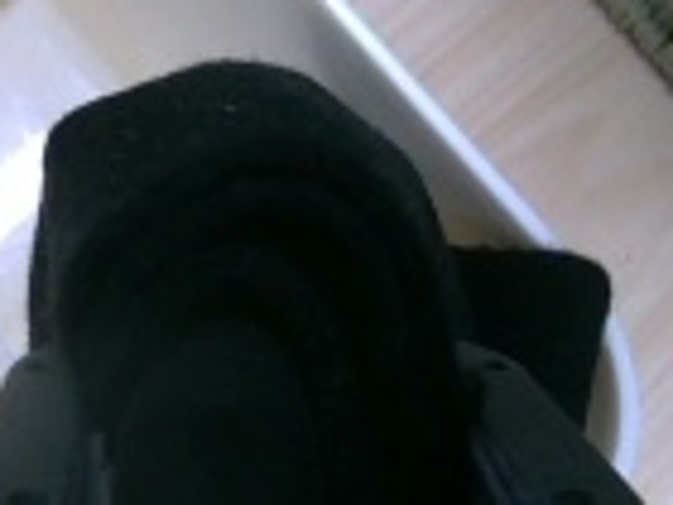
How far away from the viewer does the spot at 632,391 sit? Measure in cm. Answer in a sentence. The estimated depth of the spot at 632,391 from the camera is 12.6 cm.
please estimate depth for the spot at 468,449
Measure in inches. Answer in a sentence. In camera coordinates, the spot at 468,449 has a depth of 3.4 in.
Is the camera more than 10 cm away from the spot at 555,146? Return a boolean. true
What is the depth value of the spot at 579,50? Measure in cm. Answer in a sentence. From the viewpoint of this photo, the spot at 579,50 is 24.1 cm away.
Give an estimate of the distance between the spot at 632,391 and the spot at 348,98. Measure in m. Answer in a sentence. Measured in 3D, the distance from the spot at 632,391 to the spot at 348,98 is 0.054 m.
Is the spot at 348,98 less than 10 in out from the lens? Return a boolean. true
